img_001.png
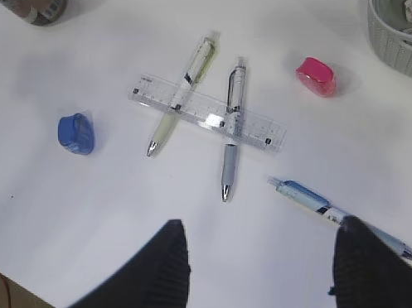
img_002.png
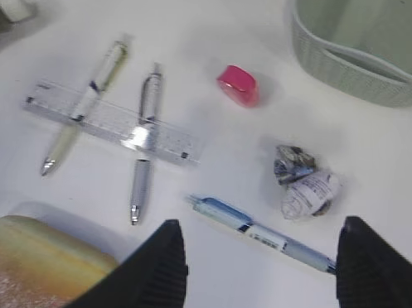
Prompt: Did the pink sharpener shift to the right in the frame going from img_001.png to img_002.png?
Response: no

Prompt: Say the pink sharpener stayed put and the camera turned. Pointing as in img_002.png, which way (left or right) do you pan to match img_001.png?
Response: left

